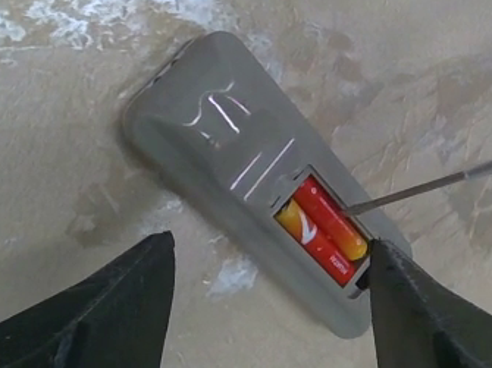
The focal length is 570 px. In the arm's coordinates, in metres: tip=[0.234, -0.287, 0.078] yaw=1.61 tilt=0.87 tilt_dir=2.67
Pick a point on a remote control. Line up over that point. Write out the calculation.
Remote control: pixel (241, 159)
Spot straight below the gripper: (185, 206)
Gap right in the image ≈ 0.013 m
Gap up in the image ≈ 0.019 m
Image right, in the arm's axes = (cos(yaw), sin(yaw)) = (cos(1.61), sin(1.61)) = (-0.039, 0.999)
Image up, in the arm's axes = (-sin(yaw), cos(yaw)) = (-0.999, -0.039)
Move = gap right × image right + gap up × image up = 0.013 × (-0.039, 0.999) + 0.019 × (-0.999, -0.039) = (-0.019, 0.012) m
New position = tip + move = (0.234, -0.287) + (-0.019, 0.012) = (0.215, -0.275) m
Length of the move = √((-0.019)² + 0.012²) = 0.022 m
Lined up before the move (within 0.02 m)? 0.022 ≥ 0.02, so no
